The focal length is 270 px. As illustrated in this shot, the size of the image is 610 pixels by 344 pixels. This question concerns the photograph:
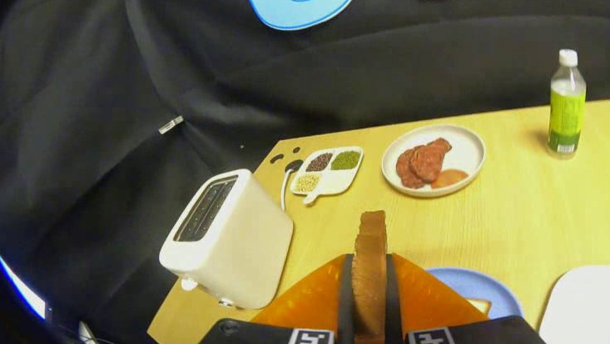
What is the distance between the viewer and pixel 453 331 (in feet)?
0.204

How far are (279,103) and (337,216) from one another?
1.585ft

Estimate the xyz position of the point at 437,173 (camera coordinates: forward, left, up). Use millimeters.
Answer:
(435, -228, -6)

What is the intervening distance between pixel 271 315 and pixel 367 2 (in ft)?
2.083

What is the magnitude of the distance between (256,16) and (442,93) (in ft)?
1.771

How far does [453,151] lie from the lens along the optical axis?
0.473 metres

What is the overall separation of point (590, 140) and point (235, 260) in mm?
667

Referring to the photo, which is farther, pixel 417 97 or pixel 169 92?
pixel 169 92

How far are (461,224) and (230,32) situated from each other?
78.6 centimetres

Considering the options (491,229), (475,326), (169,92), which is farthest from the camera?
(169,92)

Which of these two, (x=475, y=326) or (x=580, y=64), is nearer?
(x=475, y=326)

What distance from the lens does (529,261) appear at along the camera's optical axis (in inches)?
9.62

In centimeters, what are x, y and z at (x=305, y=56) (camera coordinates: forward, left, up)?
(64.9, 1.1, 33.9)

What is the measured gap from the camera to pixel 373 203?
47.0cm

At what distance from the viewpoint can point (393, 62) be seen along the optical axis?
22.27 inches

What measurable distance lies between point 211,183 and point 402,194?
0.334m

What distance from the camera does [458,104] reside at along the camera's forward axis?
57.4cm

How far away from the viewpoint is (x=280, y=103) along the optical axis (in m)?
0.806

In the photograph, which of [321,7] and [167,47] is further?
[167,47]

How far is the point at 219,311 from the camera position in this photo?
410 mm

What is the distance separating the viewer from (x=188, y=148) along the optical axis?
3.272 feet

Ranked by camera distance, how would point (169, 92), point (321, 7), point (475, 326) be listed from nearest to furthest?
point (475, 326) < point (321, 7) < point (169, 92)

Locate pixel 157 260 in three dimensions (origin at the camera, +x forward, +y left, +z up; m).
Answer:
(0.828, 0.549, -0.360)
